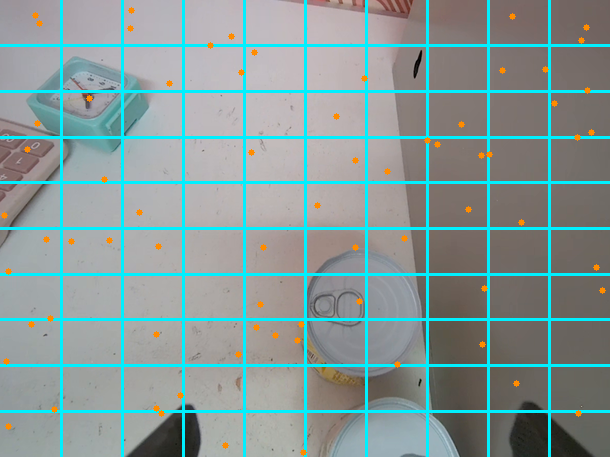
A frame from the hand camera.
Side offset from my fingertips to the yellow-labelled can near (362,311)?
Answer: 0.3 in right.
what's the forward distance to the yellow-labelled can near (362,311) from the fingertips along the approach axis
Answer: 4.3 in.
